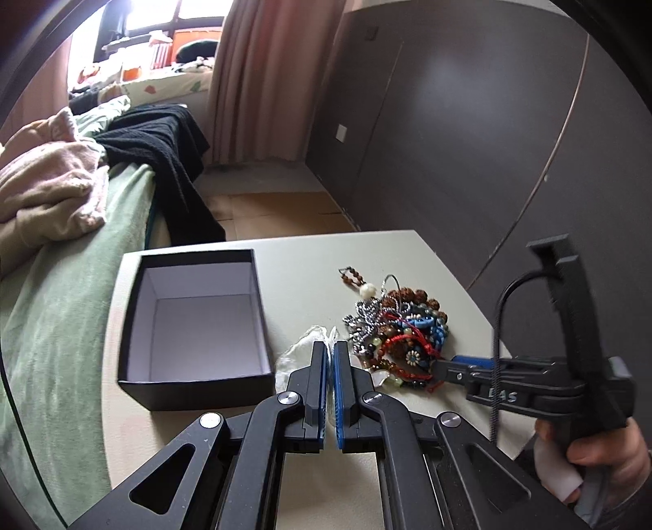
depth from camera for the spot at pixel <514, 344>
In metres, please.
0.531 metres
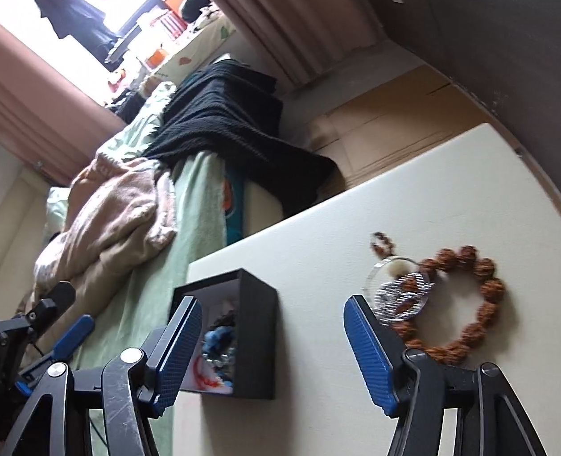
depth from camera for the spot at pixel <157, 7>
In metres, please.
1.618 metres
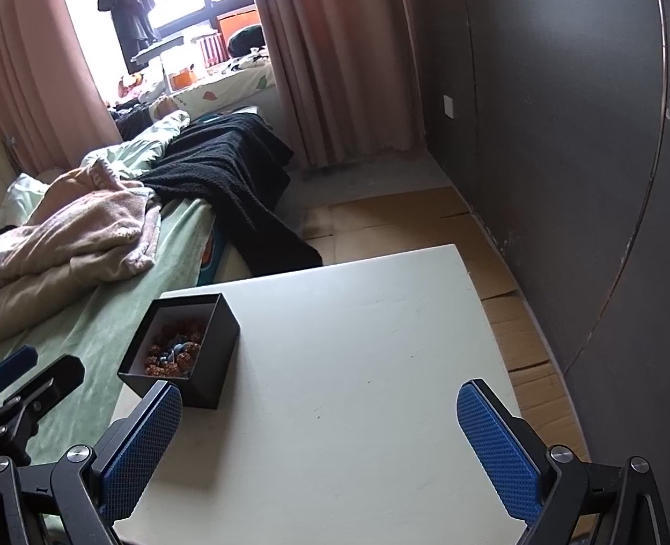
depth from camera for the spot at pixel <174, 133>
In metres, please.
1.205 metres
